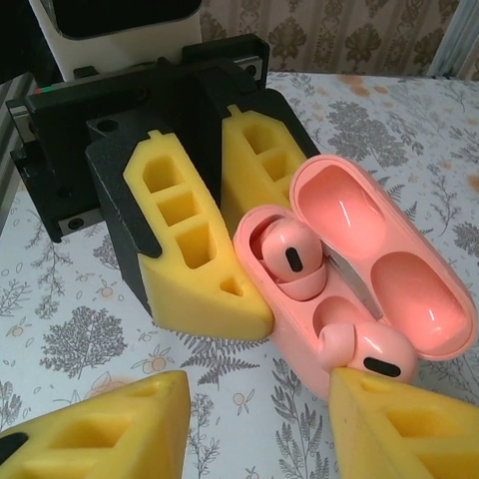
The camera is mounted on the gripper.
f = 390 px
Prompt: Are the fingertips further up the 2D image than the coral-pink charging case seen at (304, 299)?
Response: no

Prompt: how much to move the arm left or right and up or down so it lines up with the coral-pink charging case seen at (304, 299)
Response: right: 1.2 centimeters, then up: 1.4 centimeters

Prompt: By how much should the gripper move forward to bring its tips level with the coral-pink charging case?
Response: about 1.6 centimeters

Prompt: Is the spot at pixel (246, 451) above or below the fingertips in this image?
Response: below

